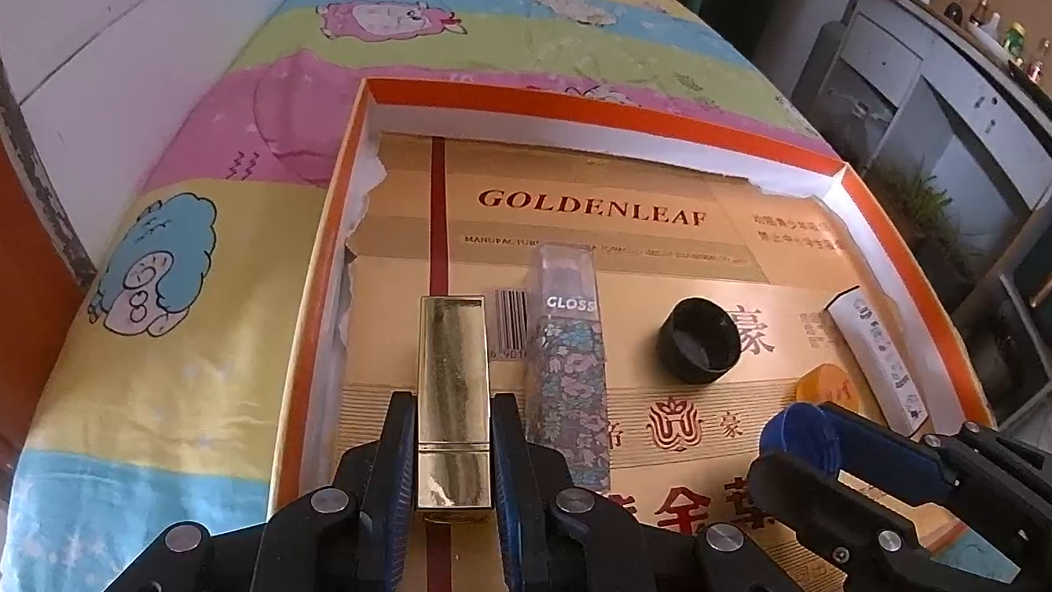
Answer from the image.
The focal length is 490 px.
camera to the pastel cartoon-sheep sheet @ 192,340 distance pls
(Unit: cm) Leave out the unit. 14.7
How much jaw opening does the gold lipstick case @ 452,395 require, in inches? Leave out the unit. 0.7
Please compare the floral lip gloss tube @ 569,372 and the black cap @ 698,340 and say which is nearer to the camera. floral lip gloss tube
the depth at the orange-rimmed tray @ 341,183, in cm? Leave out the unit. 16.4
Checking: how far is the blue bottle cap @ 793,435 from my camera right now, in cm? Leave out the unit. 11.3
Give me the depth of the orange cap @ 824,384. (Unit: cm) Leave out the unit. 14.4
